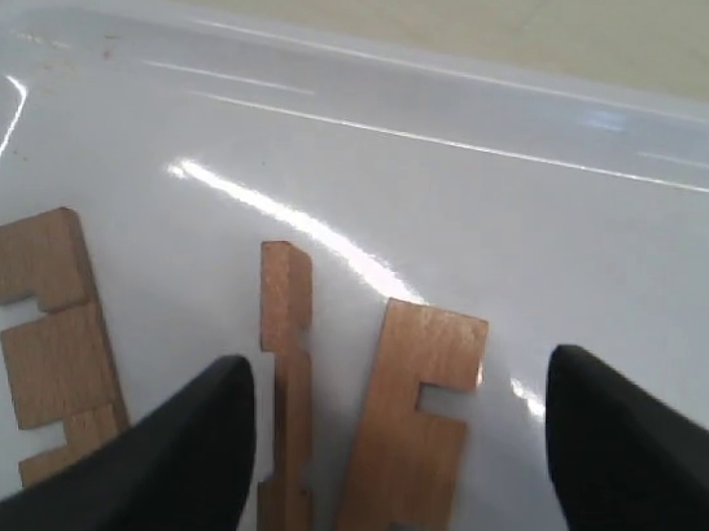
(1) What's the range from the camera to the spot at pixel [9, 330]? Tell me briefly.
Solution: The depth is 164 mm.
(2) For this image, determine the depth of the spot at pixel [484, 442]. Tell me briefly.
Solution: The depth is 162 mm.
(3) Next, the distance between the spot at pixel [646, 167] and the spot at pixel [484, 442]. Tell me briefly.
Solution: About 85 mm.
